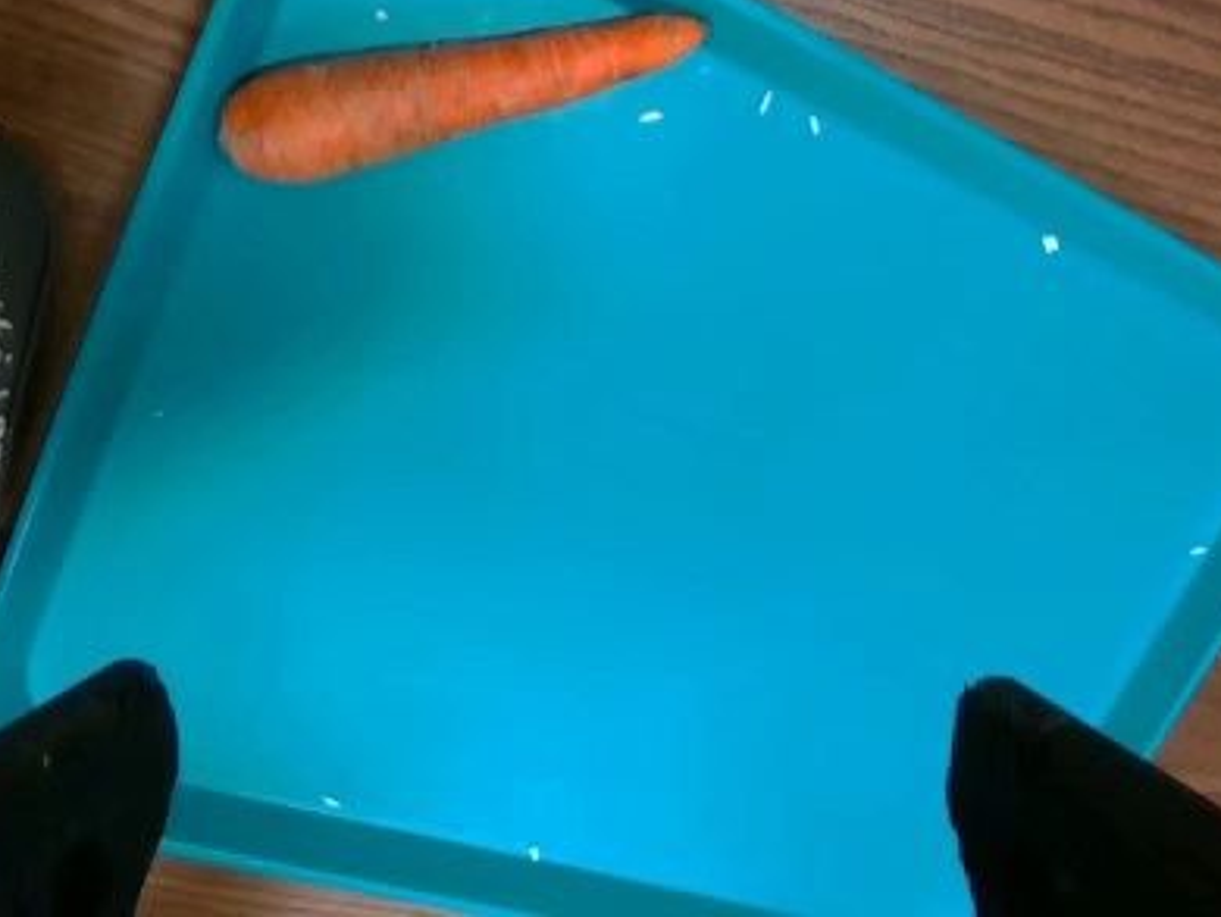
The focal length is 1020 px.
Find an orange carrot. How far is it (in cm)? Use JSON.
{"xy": [324, 117], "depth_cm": 24.5}
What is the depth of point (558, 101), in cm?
26.7
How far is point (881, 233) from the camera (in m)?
0.318
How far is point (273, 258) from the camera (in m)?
0.278
